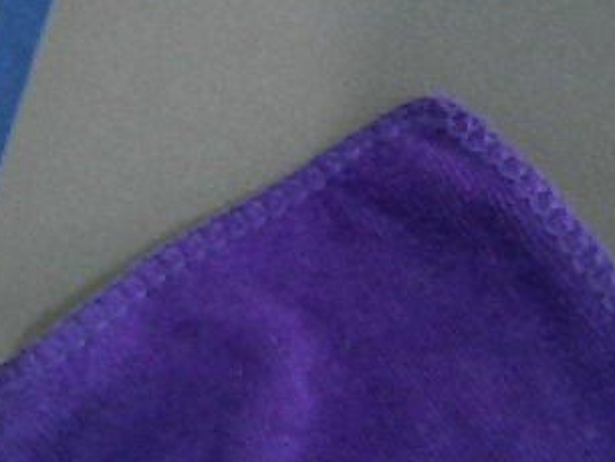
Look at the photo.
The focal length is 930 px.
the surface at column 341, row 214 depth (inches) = 6.4
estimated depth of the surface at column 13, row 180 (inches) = 6.5
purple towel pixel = column 410, row 440
